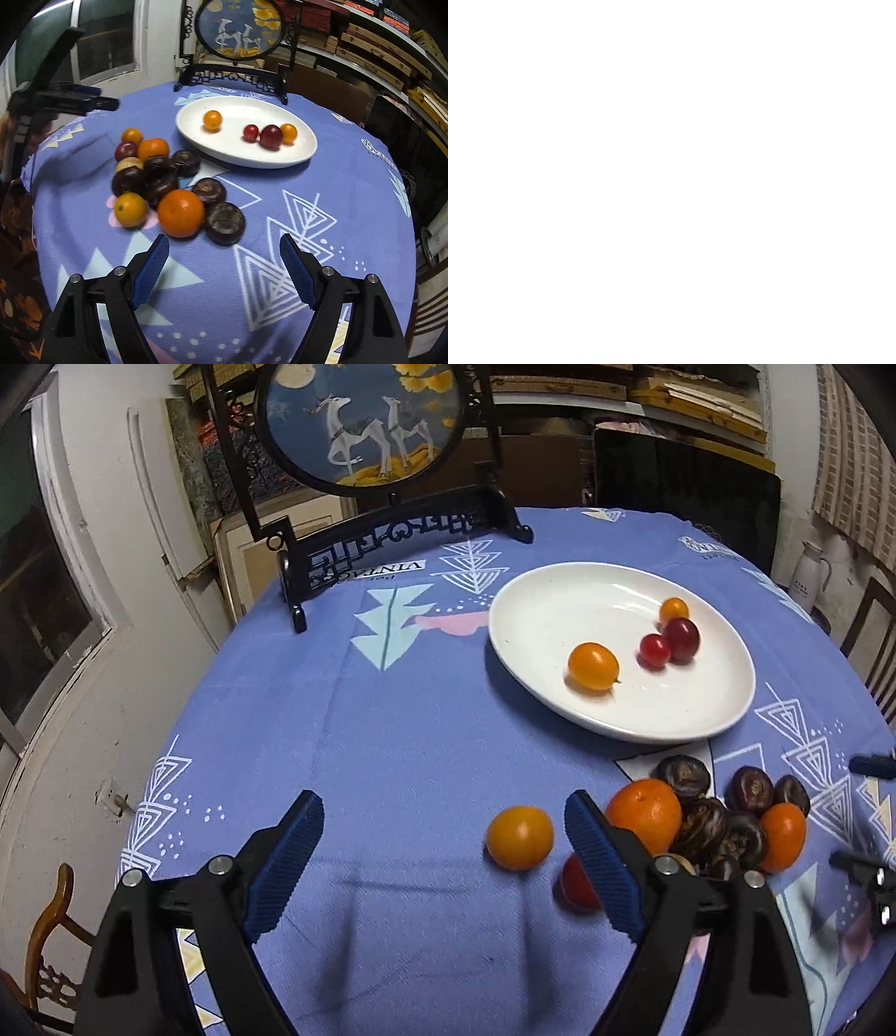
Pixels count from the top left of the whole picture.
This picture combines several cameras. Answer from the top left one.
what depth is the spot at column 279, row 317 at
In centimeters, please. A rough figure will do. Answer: 11 cm
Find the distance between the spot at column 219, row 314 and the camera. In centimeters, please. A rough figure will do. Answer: 11 cm
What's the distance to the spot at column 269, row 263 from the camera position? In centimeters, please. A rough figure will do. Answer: 15 cm
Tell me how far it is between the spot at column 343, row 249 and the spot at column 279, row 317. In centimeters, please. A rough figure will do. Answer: 11 cm
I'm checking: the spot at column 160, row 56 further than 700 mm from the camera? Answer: yep
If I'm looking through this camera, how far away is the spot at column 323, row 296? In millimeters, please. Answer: 55 mm
